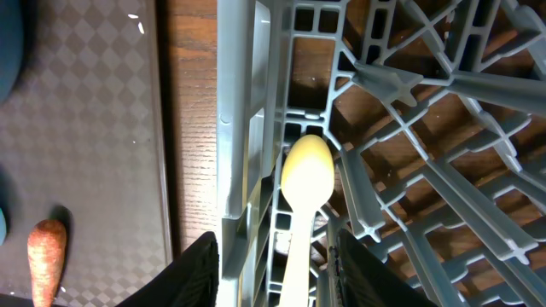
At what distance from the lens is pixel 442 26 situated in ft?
0.494

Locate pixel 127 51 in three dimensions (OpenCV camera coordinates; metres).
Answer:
(-0.099, -0.070, 0.190)

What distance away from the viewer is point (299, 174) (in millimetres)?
171

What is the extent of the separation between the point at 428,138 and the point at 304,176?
0.087 metres

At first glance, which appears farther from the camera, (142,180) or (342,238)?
(142,180)

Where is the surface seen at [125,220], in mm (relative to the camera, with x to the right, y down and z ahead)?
(-127, 60, 242)

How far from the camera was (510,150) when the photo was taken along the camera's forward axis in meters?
0.151

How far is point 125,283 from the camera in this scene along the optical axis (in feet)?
0.883

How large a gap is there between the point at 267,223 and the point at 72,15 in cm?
19.7

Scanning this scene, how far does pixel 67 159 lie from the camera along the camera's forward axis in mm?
229

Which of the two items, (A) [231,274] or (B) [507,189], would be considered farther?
(B) [507,189]

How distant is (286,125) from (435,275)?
0.121 meters

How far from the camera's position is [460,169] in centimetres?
18.0

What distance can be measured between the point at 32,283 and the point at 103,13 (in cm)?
25.6

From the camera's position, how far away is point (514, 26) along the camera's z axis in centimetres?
14.1

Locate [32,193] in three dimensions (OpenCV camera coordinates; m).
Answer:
(-0.214, 0.037, 0.247)

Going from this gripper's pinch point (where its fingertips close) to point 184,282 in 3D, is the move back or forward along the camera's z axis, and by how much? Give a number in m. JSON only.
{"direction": "back", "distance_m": 0.029}

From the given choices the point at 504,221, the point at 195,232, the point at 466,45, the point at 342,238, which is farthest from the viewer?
the point at 195,232

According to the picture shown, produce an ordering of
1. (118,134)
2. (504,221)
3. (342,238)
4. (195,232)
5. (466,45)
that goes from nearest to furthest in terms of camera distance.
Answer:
(342,238) < (504,221) < (466,45) < (118,134) < (195,232)

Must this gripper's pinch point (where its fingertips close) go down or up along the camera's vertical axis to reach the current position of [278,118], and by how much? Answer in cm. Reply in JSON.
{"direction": "up", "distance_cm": 5.4}

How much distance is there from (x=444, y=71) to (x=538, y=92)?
2.37 inches

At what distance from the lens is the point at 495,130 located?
0.152m

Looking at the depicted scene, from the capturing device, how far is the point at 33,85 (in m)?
0.210

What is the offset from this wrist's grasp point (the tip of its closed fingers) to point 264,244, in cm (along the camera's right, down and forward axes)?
(-0.4, 2.9, 9.6)

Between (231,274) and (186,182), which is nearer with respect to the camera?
(231,274)

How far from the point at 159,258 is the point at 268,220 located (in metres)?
0.121

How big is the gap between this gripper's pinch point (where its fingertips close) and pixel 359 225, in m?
0.038
